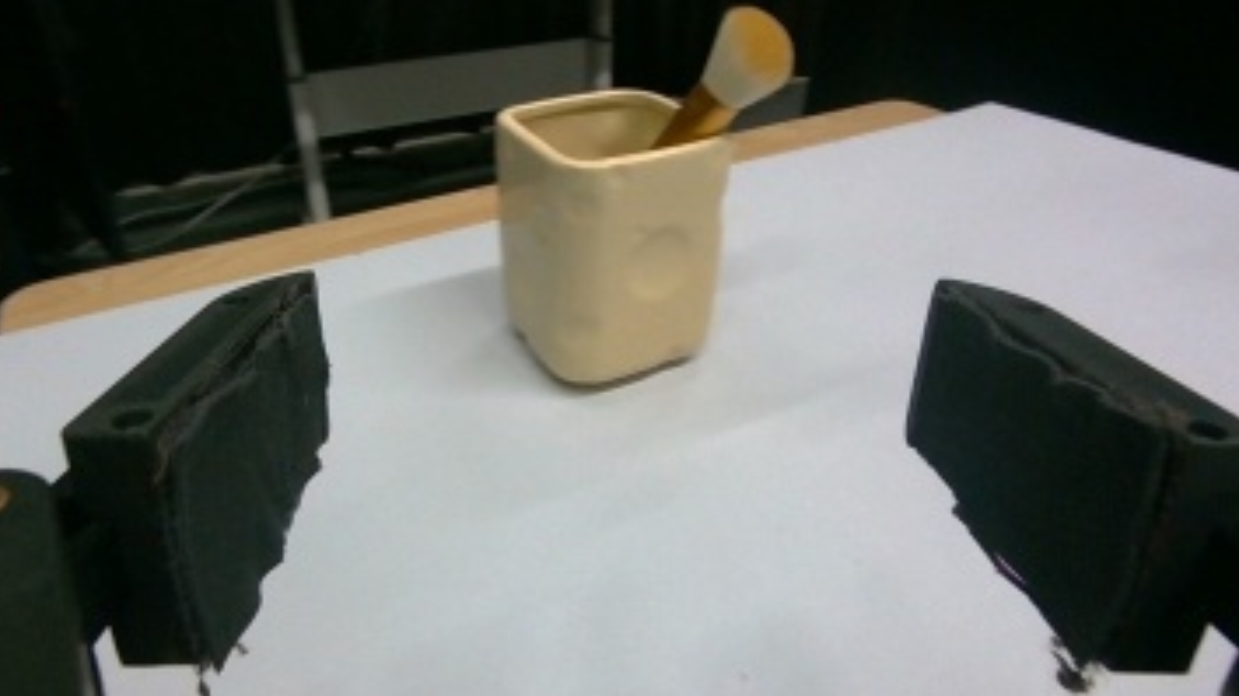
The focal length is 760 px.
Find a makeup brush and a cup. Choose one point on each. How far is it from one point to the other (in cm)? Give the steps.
Makeup brush: pixel (747, 68), depth ≈ 28.6 cm
Cup: pixel (607, 201), depth ≈ 29.1 cm
Offset in the image plane ≈ 7.2 cm
Depth offset = 29.1 - 28.6 = 0.5 cm
Straight-line distance = √(offset in the image plane² + depth offset²) = √(7.2² + 0.5²) = 7.2 cm
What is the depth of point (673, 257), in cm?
32.0
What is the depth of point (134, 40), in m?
1.876
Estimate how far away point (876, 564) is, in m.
0.262
